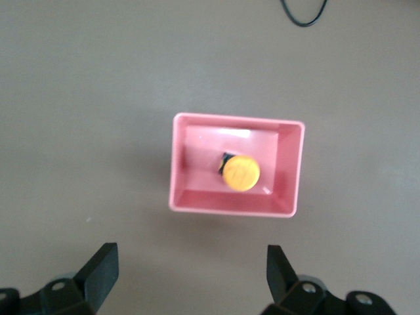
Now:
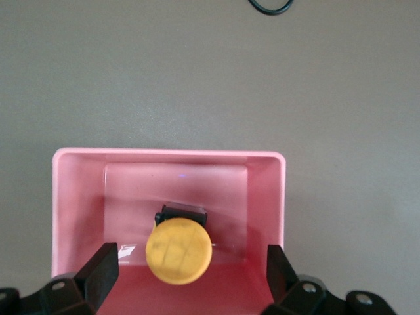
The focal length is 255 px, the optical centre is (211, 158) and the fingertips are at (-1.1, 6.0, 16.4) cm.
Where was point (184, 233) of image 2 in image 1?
[245, 162]
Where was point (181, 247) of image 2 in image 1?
[243, 169]
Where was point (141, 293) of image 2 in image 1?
[211, 201]
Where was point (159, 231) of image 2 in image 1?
[231, 161]
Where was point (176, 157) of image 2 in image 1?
[235, 122]
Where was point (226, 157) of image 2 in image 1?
[266, 123]
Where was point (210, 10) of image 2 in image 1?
[261, 22]
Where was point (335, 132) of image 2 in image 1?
[341, 112]
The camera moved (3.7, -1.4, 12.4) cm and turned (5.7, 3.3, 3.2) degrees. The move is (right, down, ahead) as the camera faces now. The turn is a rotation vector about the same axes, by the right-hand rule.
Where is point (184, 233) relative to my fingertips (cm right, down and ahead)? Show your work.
In image 1: (245, 162)
Lens distortion: small
With the camera's turn undone = (245, 162) rotated by (-5.7, -3.3, -3.2) degrees = (231, 186)
Shift in x = 231 − 184 = 47 px
Pixels from centre = 231 − 211 = 20 px
Depth = (focal length × move right − pixels from centre × move ahead) / shift = (255 × 3.7 − 20 × 12.4) / 47 = (943.5 − 248) / 47 = 695.5 / 47 = 14.8 cm
Right of the camera = (x − centre x) × depth / focal length = (184 − 211) × 14.8 / 255 = -1.6 cm
Down from the camera = (y − centre y) × depth / focal length = (233 − 158) × 14.8 / 255 = 4.4 cm
Offset = (right, down, depth) − fingertips = (-1.6, 4.4, 14.8) − (-1.1, 6.0, 16.4) = (-0.5, -1.6, -1.6) cm
If I closed now, would that point be between the fingertips? maybe
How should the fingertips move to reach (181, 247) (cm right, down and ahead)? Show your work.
In image 1: (243, 169)
Lens distortion: small
With the camera's turn undone = (243, 169) rotated by (-5.7, -3.3, -3.2) degrees = (230, 193)
Shift in y = 193 − 247 = -54 px
Pixels from centre = 193 − 158 = 35 px
Depth = (focal length × move down − pixels from centre × move ahead) / shift = (255 × (-1.4) − 35 × 12.4) / (-54) = (-357 − 434) / (-54) = -791 / (-54) = 14.6 cm
Right of the camera = (x − centre x) × depth / focal length = (181 − 211) × 14.6 / 255 = -1.7 cm
Down from the camera = (y − centre y) × depth / focal length = (247 − 158) × 14.6 / 255 = 5.1 cm
Offset = (right, down, depth) − fingertips = (-1.7, 5.1, 14.6) − (-1.1, 6.0, 16.4) = (-0.6, -0.9, -1.8) cm
If I closed now, would that point be between the fingertips? maybe
